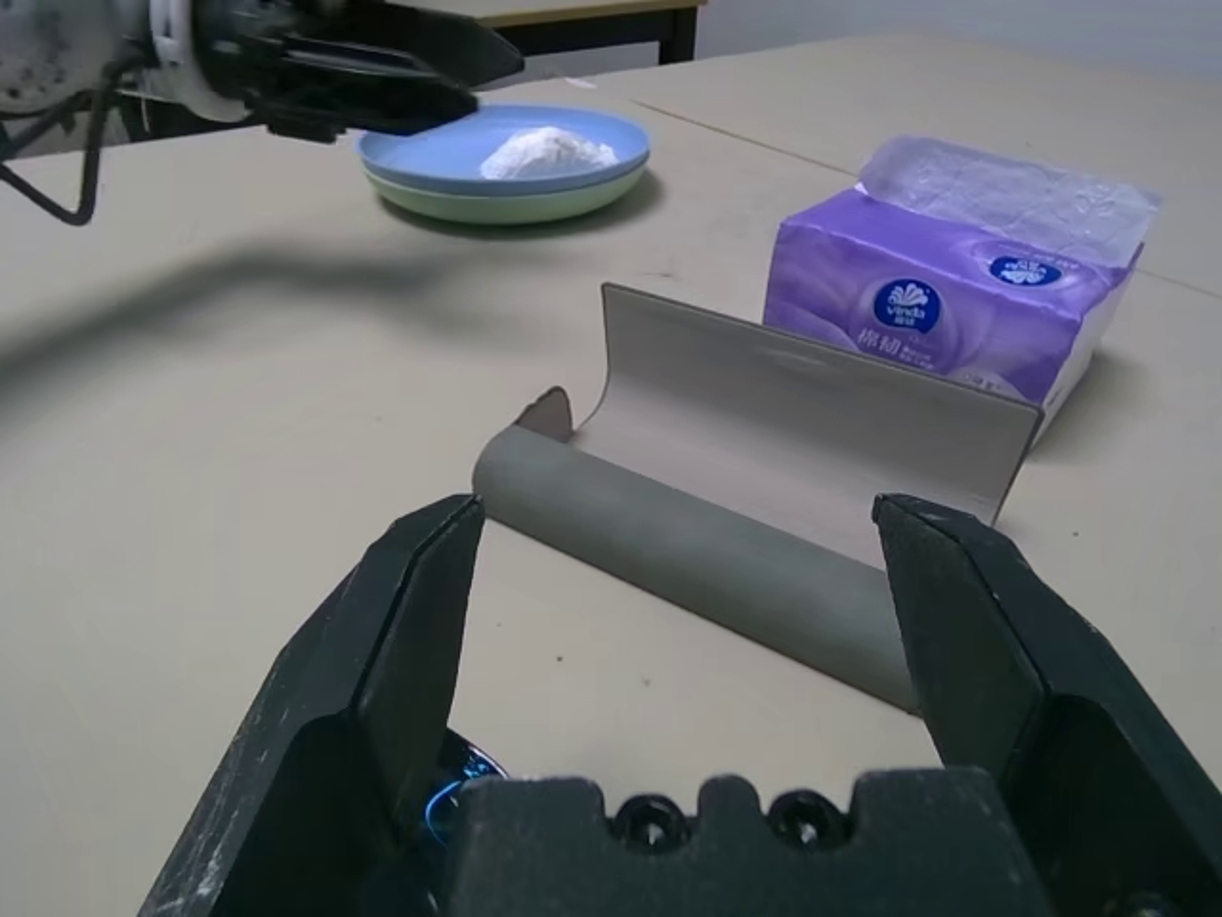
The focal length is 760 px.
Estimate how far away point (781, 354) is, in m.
0.254
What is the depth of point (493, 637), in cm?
21.4
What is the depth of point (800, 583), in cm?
20.2
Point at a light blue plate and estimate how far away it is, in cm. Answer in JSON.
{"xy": [432, 153], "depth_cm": 54.0}
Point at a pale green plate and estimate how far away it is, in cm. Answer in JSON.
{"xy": [501, 207], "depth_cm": 43.6}
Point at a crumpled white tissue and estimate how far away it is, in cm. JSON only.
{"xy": [535, 144], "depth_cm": 44.3}
